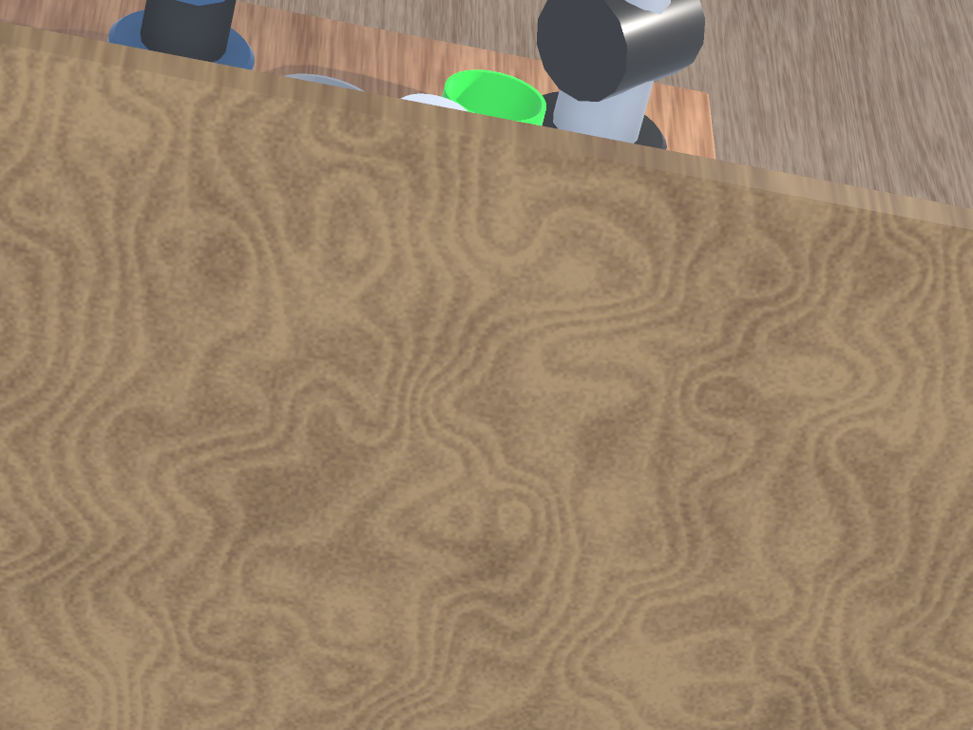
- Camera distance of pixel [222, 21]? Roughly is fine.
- 2.7 m.
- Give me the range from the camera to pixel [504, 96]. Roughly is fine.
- 2.6 m.
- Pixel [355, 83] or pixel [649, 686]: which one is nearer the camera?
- Pixel [649, 686].
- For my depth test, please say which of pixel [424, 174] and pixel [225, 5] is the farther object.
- Pixel [225, 5].
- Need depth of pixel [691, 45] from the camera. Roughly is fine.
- 2.7 m.
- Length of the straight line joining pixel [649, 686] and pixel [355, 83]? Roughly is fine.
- 1.0 m.
